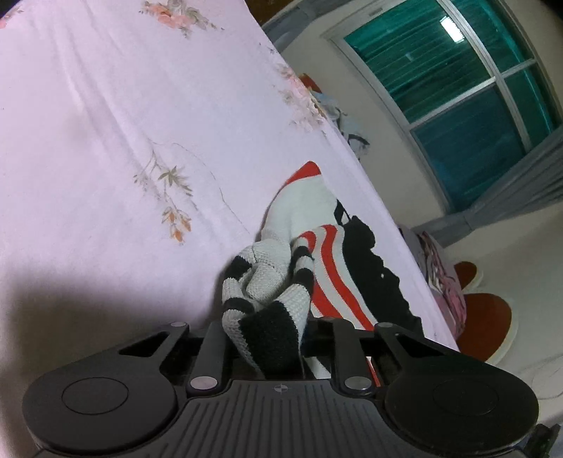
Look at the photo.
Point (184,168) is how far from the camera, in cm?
14.2 centimetres from the camera.
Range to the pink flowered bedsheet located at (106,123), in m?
Roughly 0.110 metres.
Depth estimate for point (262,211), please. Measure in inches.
Roughly 7.2 inches.
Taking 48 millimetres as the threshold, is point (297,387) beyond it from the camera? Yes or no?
yes
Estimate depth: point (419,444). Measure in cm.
About 3.6 centimetres from the camera.
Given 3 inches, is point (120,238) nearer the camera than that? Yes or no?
no
